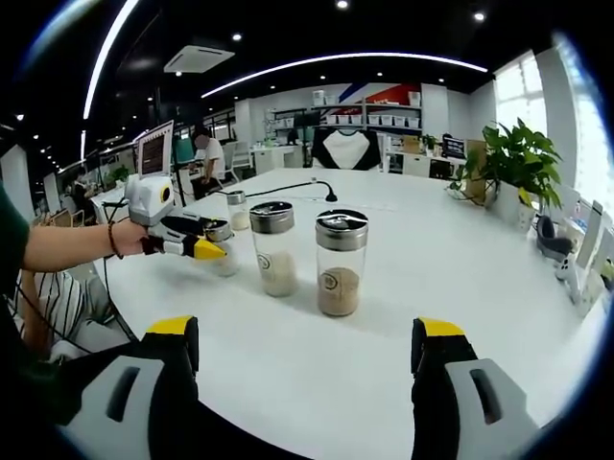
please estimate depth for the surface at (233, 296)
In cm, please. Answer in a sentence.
Looking through the camera, the surface at (233, 296) is about 27.3 cm away.

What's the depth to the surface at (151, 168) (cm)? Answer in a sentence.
From where the picture was taken, the surface at (151, 168) is about 69.0 cm away.

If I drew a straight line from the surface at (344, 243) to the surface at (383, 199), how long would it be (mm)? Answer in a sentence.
The distance separating the surface at (344, 243) and the surface at (383, 199) is roughly 497 mm.

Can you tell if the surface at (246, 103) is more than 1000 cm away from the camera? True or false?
false

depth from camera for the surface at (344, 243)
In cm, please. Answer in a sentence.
Seen from the camera, the surface at (344, 243) lies at a depth of 18.5 cm.

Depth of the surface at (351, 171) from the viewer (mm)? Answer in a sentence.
The surface at (351, 171) is at a depth of 1094 mm.

